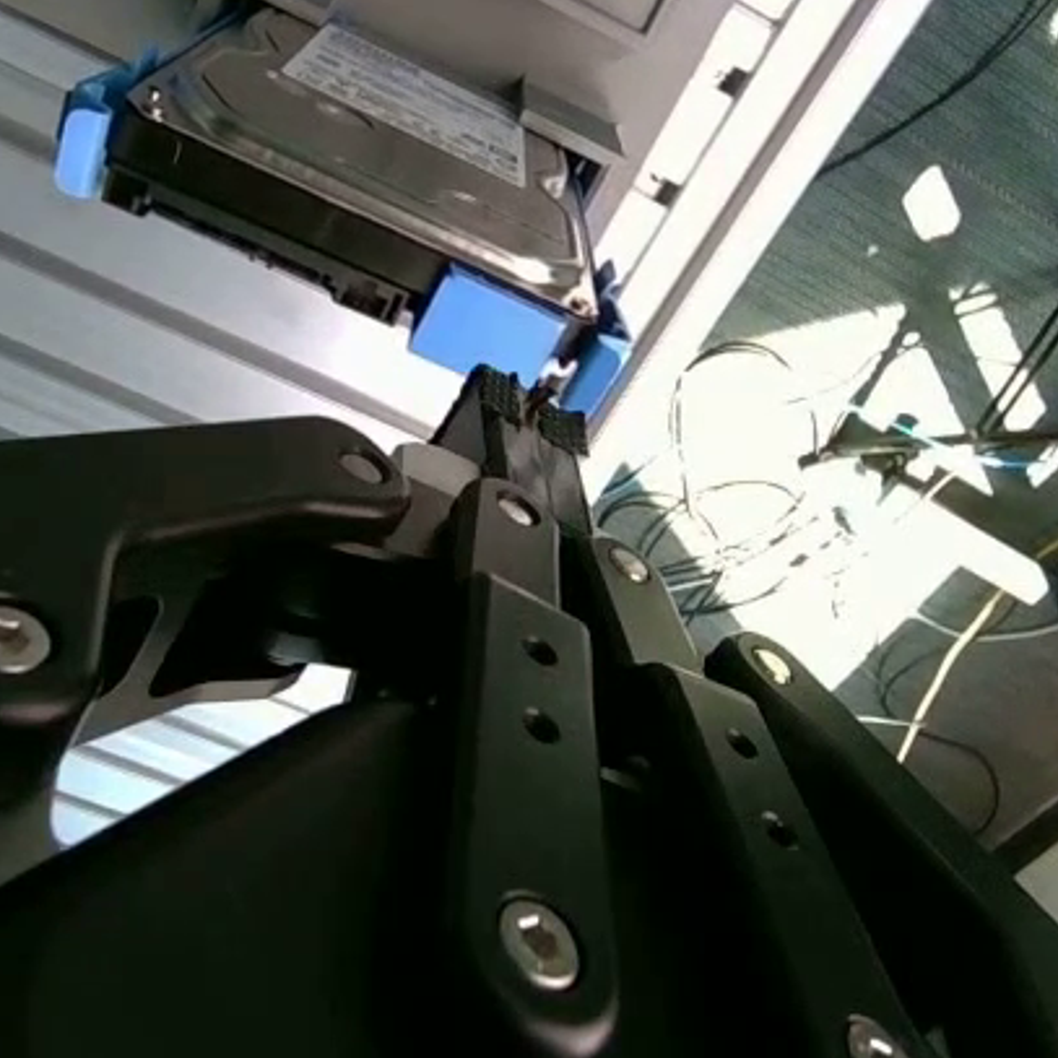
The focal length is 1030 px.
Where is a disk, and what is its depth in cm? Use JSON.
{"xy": [365, 113], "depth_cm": 23.4}
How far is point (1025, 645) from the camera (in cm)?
145.8
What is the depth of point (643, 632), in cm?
11.6
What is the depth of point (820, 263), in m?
1.188
